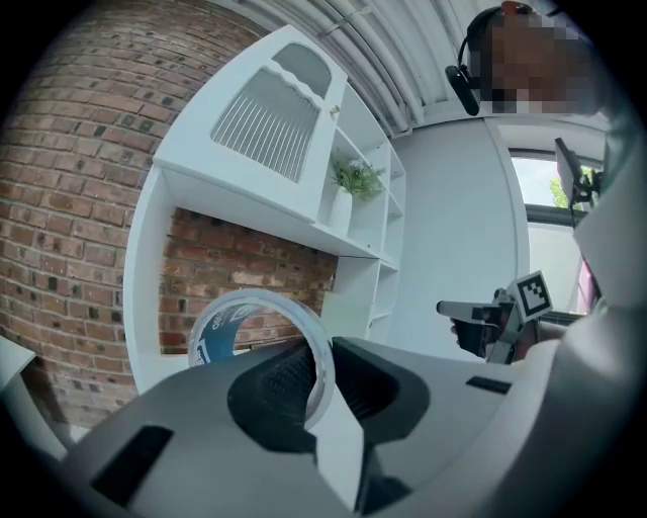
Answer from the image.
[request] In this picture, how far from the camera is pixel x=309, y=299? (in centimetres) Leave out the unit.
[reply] 79.0
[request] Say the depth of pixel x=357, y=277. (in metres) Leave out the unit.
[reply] 0.698
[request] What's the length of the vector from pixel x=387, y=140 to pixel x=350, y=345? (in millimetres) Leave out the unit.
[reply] 984
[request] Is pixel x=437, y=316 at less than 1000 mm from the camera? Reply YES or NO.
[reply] YES
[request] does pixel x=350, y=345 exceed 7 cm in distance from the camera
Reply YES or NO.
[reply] YES
